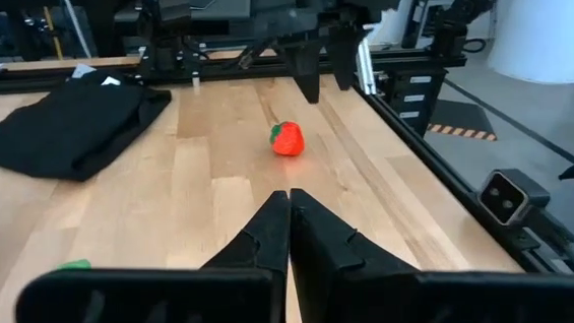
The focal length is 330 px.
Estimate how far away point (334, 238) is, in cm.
7.2
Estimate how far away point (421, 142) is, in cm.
47.5
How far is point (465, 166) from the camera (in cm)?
180.0
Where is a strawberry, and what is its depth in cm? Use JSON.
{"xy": [287, 139], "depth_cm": 43.0}
